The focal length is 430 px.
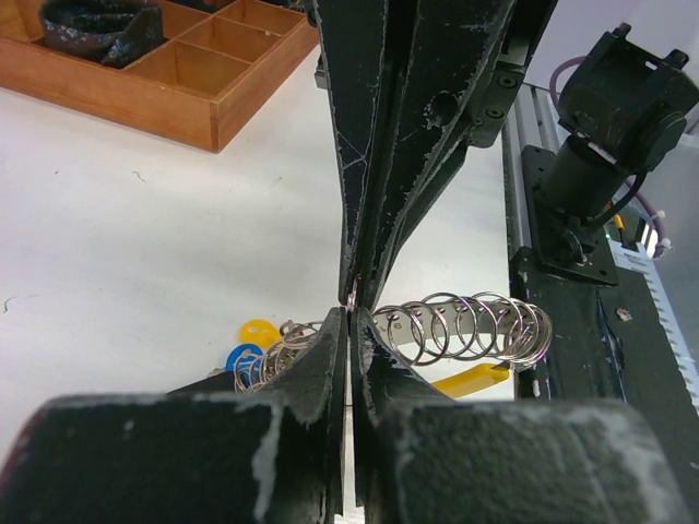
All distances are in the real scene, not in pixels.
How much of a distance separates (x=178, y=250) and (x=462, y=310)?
0.715 feet

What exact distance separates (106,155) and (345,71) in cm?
31.2

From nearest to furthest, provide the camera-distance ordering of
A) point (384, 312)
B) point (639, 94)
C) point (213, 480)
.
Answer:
point (213, 480) → point (384, 312) → point (639, 94)

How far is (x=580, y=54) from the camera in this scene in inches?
23.59

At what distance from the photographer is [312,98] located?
18.84 inches

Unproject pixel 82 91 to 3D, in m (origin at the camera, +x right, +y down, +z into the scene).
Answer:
(-0.236, -0.147, 0.363)

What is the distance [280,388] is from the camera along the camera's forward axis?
0.080 metres

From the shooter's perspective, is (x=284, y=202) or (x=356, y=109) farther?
(x=284, y=202)

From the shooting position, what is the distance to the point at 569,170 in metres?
0.370

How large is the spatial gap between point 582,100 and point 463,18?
0.289m

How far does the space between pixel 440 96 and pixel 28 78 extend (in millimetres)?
418

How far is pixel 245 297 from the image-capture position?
0.278 m

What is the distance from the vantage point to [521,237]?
0.376 meters

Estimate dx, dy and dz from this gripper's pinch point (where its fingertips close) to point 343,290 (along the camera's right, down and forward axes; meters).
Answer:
(-0.002, -0.009, 0.003)

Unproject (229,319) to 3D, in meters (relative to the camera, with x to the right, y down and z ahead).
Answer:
(-0.079, 0.036, 0.265)

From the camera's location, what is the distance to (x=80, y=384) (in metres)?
0.221

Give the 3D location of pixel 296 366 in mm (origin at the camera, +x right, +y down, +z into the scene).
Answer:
(-13, 23, 93)

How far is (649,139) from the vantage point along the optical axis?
12.13 inches

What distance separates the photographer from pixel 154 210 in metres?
0.316

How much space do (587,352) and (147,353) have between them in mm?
288

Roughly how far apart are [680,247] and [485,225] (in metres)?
0.209

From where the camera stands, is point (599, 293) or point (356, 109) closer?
point (356, 109)

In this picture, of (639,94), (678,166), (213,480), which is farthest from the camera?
(678,166)

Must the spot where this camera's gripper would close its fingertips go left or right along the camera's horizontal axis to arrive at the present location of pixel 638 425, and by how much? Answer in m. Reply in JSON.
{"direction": "right", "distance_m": 0.024}

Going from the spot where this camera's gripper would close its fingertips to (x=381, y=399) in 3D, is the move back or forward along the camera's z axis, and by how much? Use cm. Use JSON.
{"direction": "back", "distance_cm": 7.6}

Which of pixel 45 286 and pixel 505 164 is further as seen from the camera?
pixel 505 164

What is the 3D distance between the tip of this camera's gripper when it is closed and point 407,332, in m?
0.022
